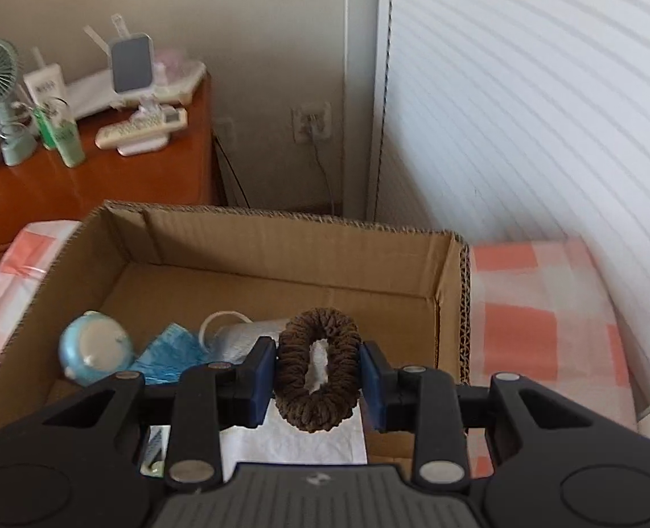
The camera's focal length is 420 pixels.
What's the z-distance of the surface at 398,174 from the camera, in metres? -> About 0.817 m from the camera.
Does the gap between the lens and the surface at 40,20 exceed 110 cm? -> No
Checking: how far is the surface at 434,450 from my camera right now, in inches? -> About 2.5 in from the camera.
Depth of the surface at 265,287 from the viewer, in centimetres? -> I'd say 30.2 cm.
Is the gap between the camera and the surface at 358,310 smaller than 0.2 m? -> No
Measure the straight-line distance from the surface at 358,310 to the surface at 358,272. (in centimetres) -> Straight line: 2.6 cm.
